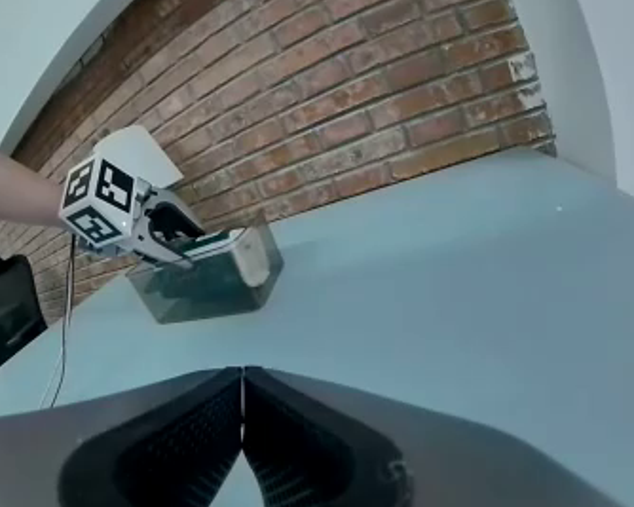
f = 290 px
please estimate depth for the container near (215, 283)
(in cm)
34.7

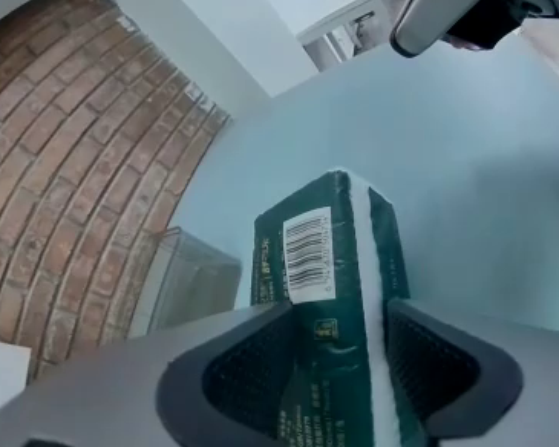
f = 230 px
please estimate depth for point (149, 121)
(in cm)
58.8

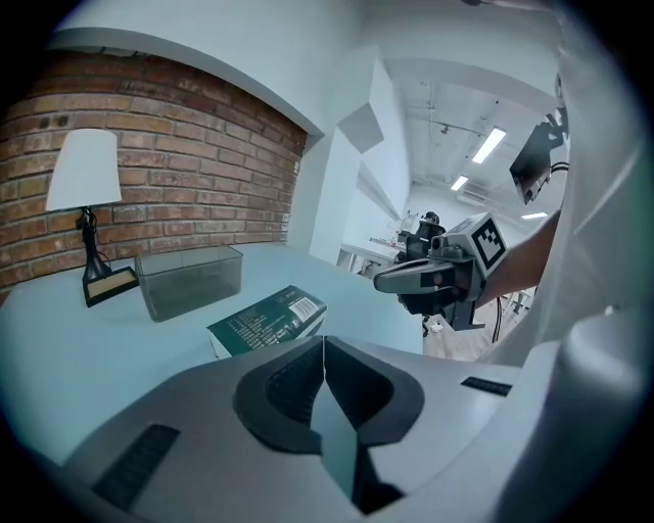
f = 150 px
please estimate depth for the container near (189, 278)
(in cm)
22.3

